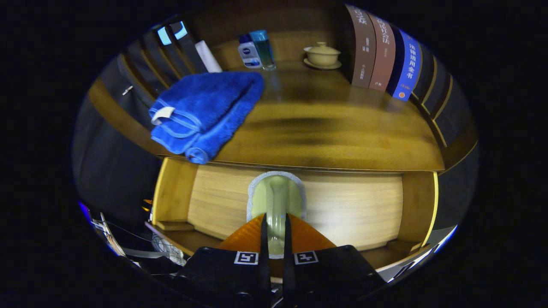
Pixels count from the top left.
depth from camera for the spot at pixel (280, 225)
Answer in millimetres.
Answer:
122 mm
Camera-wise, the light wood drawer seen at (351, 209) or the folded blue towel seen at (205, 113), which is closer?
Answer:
The folded blue towel
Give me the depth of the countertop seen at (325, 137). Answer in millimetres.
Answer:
167 mm
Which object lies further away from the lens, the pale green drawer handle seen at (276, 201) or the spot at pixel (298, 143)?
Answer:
The spot at pixel (298, 143)
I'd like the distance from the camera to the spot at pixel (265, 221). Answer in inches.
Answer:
4.6 in
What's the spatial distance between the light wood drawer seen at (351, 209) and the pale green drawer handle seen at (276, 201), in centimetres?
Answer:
16.5 cm
